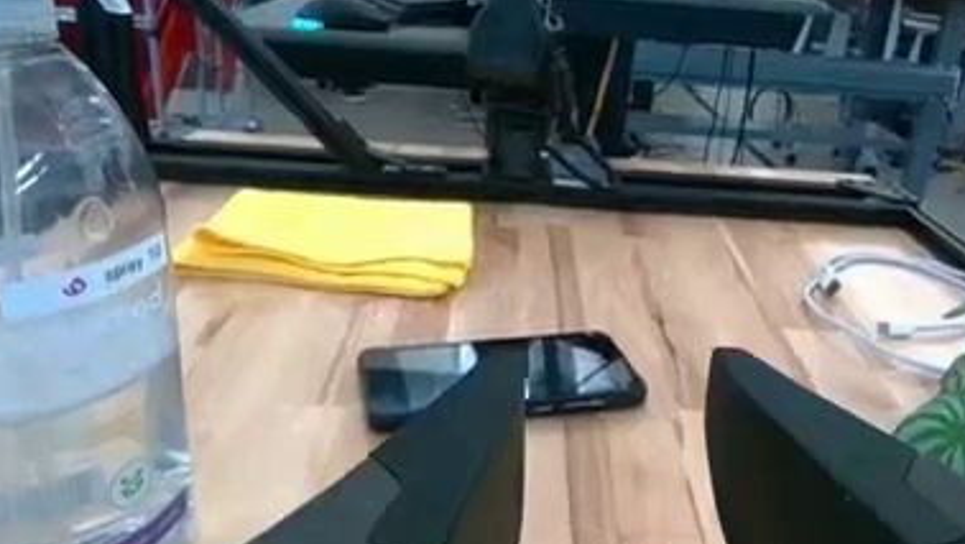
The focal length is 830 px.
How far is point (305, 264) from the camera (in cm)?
57.9
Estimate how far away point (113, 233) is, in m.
0.269
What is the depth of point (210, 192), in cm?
76.5
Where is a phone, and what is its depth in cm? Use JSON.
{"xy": [580, 374], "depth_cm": 46.0}
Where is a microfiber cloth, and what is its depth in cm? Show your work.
Pixel: (284, 236)
Edge pixels: (194, 234), (474, 252)
Apparent size = √((474 − 194)² + (252 − 234)²) = 281 px
Actual size ≈ 20.6 cm
Depth = focal length × actual size / apparent size = 830 × 20.6 / 281 = 60.8 cm
